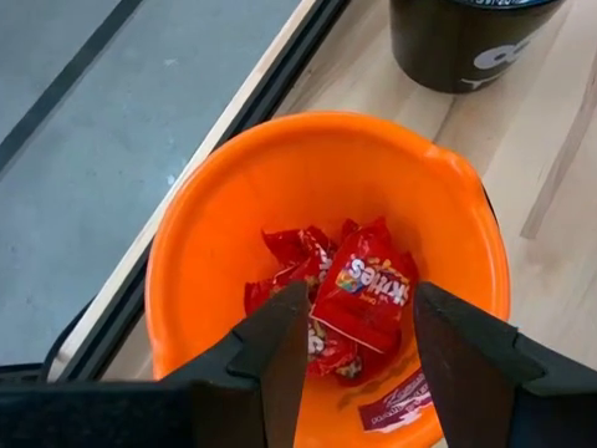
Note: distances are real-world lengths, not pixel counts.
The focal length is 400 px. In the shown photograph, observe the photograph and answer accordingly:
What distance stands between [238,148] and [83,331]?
0.703 ft

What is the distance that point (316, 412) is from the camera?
0.705 feet

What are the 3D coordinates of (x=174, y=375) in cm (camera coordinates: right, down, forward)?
(-1.8, 2.2, 6.1)

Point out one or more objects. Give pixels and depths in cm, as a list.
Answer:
- orange basket (193, 212): 20.9 cm

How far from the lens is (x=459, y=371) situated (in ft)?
0.249

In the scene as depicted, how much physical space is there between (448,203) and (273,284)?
0.430ft

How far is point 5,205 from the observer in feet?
4.409

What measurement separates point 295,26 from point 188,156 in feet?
3.227

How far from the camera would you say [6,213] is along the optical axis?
1337 millimetres

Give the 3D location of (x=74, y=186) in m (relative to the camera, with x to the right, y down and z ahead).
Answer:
(-0.712, -0.120, 1.326)

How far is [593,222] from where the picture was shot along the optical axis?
299mm

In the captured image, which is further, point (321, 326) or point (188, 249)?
point (321, 326)

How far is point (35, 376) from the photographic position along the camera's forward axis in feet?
1.039

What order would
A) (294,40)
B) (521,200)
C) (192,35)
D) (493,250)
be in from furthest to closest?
(192,35)
(294,40)
(521,200)
(493,250)

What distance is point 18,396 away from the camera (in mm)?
36

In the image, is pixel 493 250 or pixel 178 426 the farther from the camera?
pixel 493 250

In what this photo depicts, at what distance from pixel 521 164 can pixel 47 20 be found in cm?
176.3

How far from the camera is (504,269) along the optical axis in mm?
175
